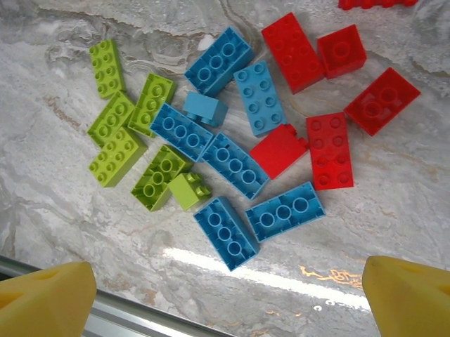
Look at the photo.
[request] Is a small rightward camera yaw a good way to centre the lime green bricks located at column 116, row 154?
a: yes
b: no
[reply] b
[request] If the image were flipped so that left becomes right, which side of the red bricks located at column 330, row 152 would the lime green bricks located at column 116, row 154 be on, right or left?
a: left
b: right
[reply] b
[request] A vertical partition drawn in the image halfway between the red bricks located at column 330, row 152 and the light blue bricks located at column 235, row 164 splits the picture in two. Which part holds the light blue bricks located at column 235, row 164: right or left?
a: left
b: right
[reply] a
